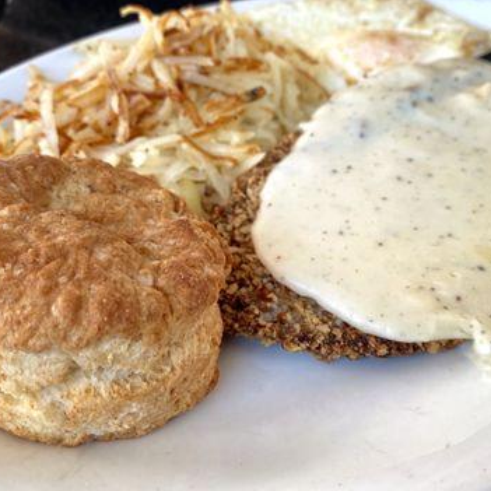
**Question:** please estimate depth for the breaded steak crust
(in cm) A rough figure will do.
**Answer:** 31 cm

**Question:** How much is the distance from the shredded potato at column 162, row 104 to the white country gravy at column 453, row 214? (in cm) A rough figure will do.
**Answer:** 11 cm

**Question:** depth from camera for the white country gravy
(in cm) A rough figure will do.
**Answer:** 32 cm

